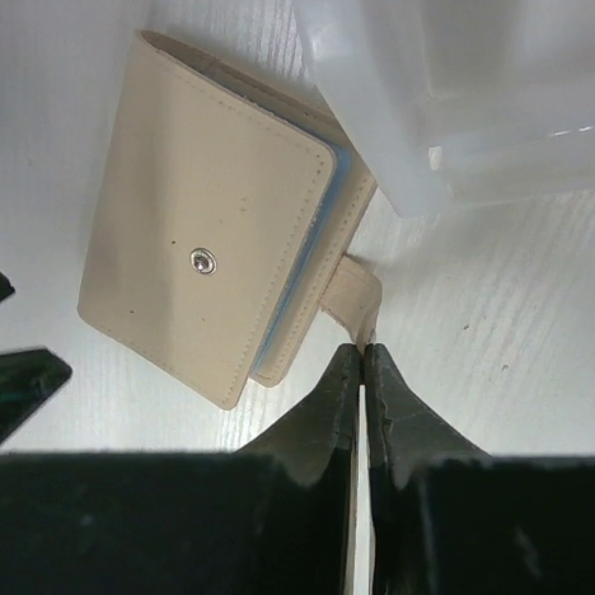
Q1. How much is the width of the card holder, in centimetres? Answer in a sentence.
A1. Width-wise, the card holder comes in at 7.9 cm.

